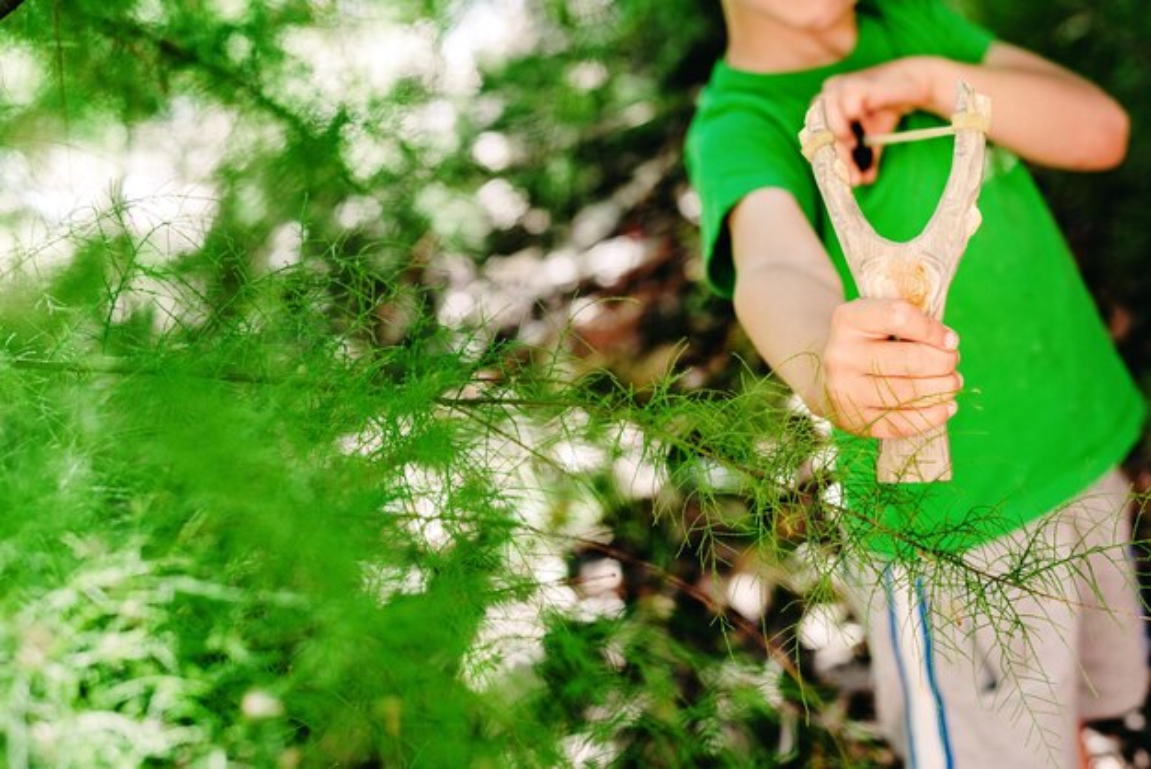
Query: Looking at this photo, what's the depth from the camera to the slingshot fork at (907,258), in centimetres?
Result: 78.7 cm.
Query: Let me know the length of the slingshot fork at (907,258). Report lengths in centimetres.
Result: 19.5 cm.
